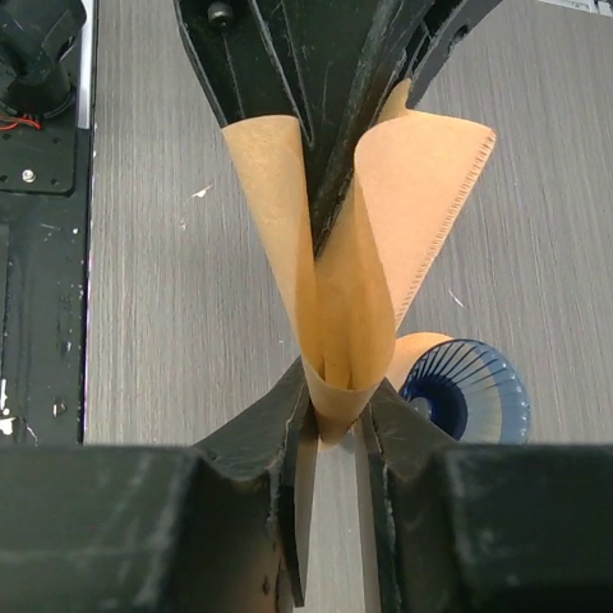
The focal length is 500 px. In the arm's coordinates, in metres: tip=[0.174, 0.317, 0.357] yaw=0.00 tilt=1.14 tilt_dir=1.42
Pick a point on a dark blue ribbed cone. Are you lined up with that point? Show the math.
Dark blue ribbed cone: at (462, 383)
Going straight down, the gripper lands at: (334, 366)
Offset right in the image ≈ 0.155 m
Offset up in the image ≈ 0.015 m, after correcting for the viewing angle (in raw pixels, the point is below the landing spot)
Image right, in the arm's axes = (cos(yaw), sin(yaw)) = (cos(0.00), sin(0.00)) = (1.000, 0.000)
Image up, in the arm's axes = (-sin(yaw), cos(yaw)) = (0.000, 1.000)
Move = offset right · image right + offset up · image up = 0.155 · (1.000, 0.000) + 0.015 · (0.000, 1.000) = (0.155, 0.015) m
Target = tip + move = (0.174, 0.317) + (0.155, 0.015) = (0.329, 0.332) m
Length of the move = √(0.155² + 0.015²) = 0.156 m
Lined up (within 0.02 m)? 0.156 ≥ 0.02, so no
